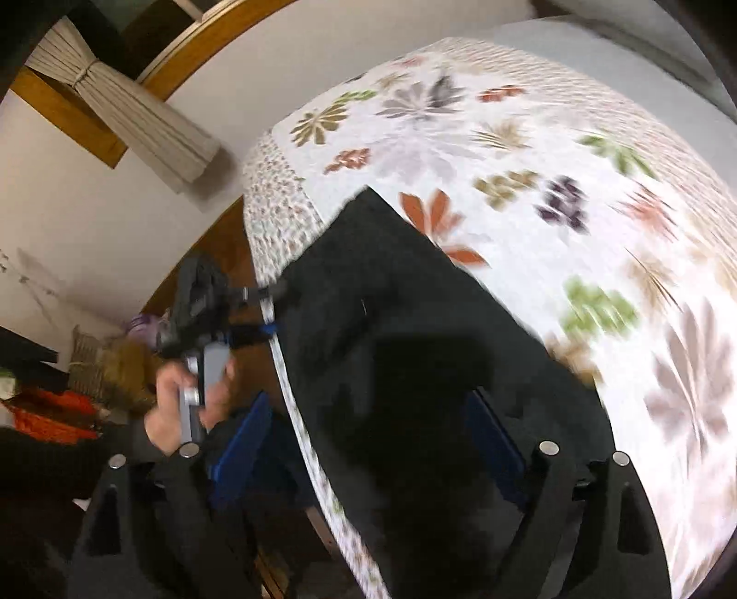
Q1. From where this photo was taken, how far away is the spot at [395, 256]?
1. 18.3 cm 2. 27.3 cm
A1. 2.

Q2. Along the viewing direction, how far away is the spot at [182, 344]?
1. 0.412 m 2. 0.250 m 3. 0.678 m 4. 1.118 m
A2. 2.

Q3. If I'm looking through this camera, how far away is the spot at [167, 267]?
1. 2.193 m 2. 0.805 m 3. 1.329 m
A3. 3.

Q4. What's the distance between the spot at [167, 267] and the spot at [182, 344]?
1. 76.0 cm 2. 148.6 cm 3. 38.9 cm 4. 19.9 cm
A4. 2.

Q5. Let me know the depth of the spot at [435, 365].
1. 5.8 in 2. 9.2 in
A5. 2.

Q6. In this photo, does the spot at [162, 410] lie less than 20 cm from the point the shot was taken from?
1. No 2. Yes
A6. 1.

